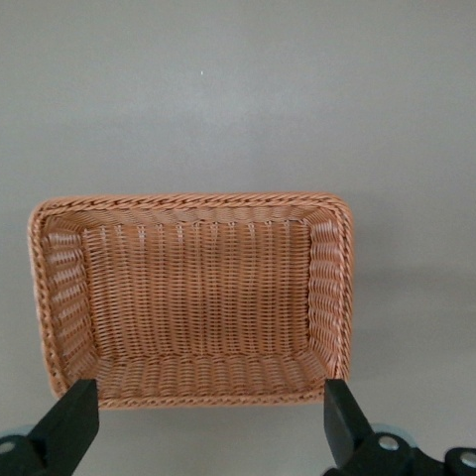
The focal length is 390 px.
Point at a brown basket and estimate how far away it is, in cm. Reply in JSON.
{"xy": [185, 299], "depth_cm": 47.8}
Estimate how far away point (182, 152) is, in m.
0.448
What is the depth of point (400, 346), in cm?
50.1
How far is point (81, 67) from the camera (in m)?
0.428
